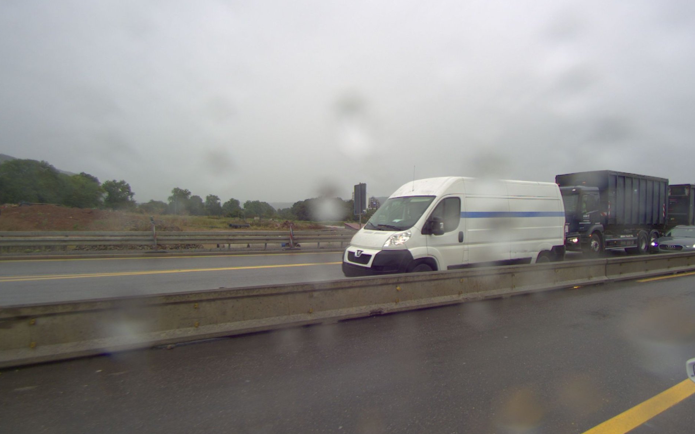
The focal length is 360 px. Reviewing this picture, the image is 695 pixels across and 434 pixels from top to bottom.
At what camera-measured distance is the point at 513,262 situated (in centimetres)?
829

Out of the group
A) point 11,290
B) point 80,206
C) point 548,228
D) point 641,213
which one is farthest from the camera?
point 80,206

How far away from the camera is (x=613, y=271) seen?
31.1 ft

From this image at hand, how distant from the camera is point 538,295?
7.59 meters

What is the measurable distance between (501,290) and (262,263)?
7186 millimetres

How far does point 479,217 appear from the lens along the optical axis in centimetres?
792

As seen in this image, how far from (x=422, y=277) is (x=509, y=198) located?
3.70 m

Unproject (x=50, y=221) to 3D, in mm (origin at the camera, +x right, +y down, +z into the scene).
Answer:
(-45145, 663, 55878)

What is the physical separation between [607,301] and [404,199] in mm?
4596

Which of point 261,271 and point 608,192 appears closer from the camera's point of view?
point 261,271

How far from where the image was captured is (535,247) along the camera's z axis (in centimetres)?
899

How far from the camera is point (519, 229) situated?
8.59 meters

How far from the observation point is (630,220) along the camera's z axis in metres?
18.0

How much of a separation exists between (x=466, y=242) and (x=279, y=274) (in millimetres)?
4608

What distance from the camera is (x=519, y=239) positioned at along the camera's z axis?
860cm

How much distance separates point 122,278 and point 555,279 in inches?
392

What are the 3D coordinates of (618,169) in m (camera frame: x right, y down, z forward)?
(12.64, -2.12, 16.73)

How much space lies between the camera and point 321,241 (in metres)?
21.4

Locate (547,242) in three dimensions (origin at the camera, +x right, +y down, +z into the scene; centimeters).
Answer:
(511, 62, 919)

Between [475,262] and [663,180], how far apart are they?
18.7m

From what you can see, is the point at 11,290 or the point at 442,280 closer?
the point at 442,280

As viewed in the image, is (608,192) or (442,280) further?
(608,192)

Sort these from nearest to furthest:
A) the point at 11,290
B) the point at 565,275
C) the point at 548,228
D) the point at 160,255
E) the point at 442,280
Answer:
1. the point at 442,280
2. the point at 11,290
3. the point at 565,275
4. the point at 548,228
5. the point at 160,255
